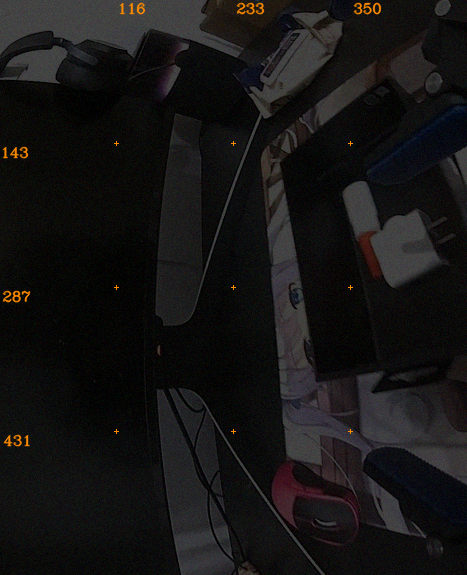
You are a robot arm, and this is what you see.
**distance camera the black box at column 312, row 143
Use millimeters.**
217 millimeters

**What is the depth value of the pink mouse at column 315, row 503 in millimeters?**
220 millimeters

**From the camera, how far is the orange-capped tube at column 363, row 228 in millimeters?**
226 millimeters

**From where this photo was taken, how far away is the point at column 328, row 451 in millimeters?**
259 millimeters

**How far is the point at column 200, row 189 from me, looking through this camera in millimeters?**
608 millimeters

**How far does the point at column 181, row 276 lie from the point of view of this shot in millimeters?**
517 millimeters

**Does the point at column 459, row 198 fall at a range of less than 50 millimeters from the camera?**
no

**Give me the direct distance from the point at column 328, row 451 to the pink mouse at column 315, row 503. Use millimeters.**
54 millimeters

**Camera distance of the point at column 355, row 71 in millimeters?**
265 millimeters

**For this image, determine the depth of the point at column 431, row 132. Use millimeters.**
67 millimeters

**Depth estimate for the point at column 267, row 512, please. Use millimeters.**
327 millimeters

